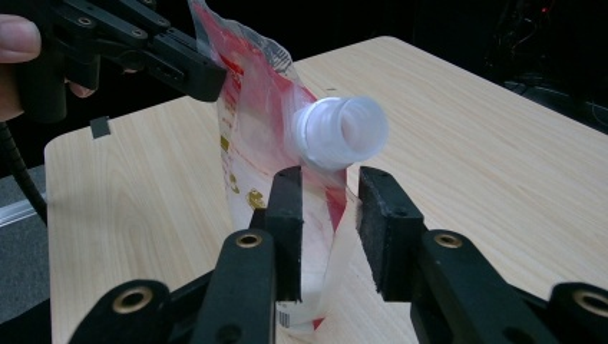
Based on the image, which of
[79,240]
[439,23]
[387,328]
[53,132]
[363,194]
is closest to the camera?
[363,194]

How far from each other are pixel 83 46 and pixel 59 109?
8.7cm

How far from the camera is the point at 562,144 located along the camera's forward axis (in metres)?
0.370

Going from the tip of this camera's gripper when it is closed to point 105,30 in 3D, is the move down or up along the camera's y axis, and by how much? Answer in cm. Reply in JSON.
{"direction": "up", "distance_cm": 7.7}

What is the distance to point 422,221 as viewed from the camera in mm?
74

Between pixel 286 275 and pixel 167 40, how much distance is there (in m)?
0.143

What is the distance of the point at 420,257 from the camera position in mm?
70

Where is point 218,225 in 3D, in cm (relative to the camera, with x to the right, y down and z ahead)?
(-8.2, 5.2, 30.0)

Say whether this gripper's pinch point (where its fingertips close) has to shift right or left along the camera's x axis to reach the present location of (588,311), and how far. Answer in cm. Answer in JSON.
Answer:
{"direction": "right", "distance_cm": 4.0}

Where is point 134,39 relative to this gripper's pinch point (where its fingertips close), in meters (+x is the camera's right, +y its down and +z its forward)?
(-0.094, -0.073, 0.043)

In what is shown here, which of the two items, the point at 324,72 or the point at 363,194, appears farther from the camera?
the point at 324,72

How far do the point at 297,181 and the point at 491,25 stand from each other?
1.529 metres

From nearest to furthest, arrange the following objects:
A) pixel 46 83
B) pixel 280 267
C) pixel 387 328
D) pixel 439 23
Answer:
1. pixel 280 267
2. pixel 46 83
3. pixel 387 328
4. pixel 439 23

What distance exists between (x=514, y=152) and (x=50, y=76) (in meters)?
0.440

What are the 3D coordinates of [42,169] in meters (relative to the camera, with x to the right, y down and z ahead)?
(-1.004, -0.007, 1.187)

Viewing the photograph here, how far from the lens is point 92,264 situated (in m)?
0.274

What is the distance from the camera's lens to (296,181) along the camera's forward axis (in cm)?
9.5

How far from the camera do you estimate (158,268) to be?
26.9 cm

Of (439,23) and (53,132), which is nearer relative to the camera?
(53,132)

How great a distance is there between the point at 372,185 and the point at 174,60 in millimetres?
127

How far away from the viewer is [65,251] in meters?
0.283

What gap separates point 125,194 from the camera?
33.1 cm

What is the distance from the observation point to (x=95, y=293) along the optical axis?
25.5cm

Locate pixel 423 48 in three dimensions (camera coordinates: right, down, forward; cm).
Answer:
(54.9, -56.6, 141.9)

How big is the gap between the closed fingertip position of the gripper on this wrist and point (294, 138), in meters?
0.024

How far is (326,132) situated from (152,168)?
0.316m

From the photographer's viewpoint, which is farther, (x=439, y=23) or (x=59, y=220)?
(x=439, y=23)
